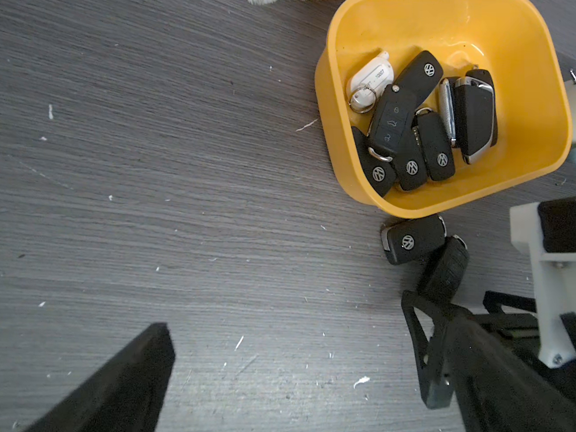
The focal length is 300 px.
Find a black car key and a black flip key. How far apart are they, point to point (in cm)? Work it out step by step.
Black car key: pixel (411, 238), depth ≈ 26.9 cm
Black flip key: pixel (409, 163), depth ≈ 27.4 cm
Difference across the image ≈ 6.4 cm
Depth difference = 27.4 - 26.9 = 0.5 cm
Distance = √(difference across the image² + depth difference²) = √(6.4² + 0.5²) = 6.4 cm
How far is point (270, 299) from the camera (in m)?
0.240
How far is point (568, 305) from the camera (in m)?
0.181
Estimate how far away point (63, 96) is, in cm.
21.2
